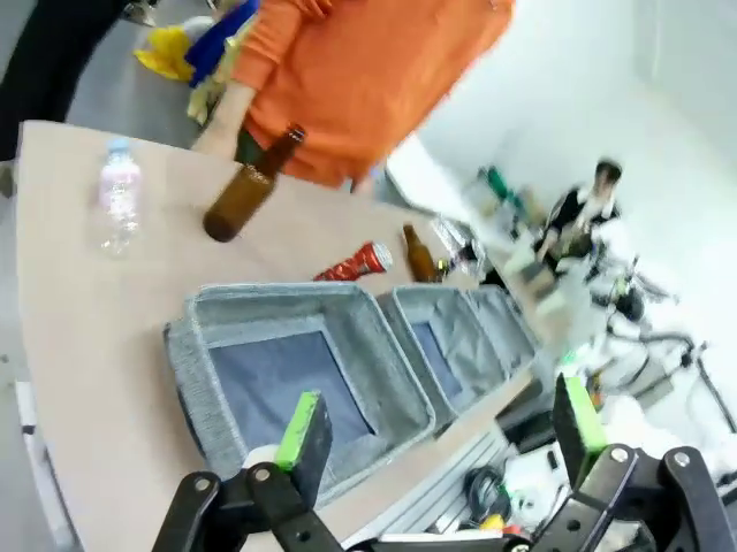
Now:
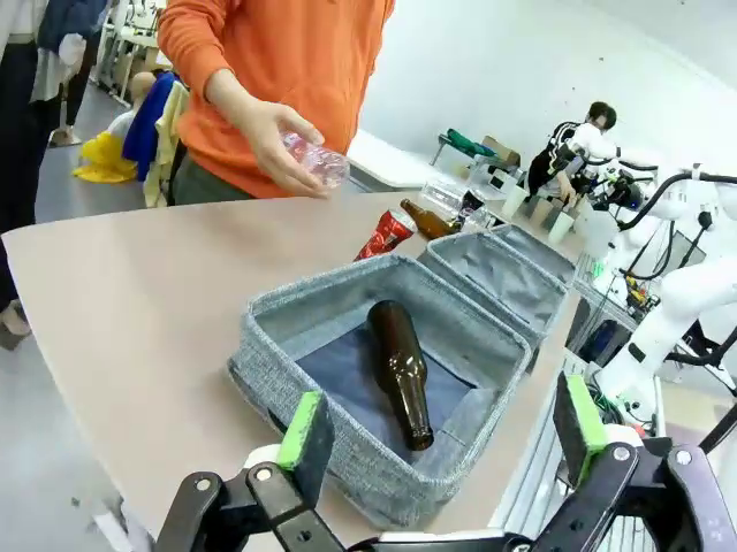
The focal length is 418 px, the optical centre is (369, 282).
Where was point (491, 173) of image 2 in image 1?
[514, 222]
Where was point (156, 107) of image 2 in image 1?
[233, 24]
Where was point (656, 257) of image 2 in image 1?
[626, 372]
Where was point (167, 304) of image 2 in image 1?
[140, 247]
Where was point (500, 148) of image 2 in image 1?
[532, 204]
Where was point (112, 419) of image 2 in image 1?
[50, 335]
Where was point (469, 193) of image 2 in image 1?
[469, 245]
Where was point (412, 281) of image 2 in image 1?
[364, 315]
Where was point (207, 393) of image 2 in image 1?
[137, 344]
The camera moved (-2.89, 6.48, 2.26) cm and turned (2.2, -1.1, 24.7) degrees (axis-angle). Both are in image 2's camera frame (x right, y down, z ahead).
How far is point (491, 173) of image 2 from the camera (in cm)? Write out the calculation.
Match in image 1: (514, 222)
Lens distortion: small
Corrected for the turn = (514, 222) rotated by (-2.2, 1.1, -24.7) degrees = (487, 181)
Disparity in y = 181 − 173 = 8 px, too small to triangulate
Depth by eye ≈ 271.7 cm
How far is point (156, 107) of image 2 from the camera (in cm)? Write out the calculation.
Match in image 1: (233, 24)
Lens distortion: too large to triangulate
Depth by eye ≈ 183.8 cm
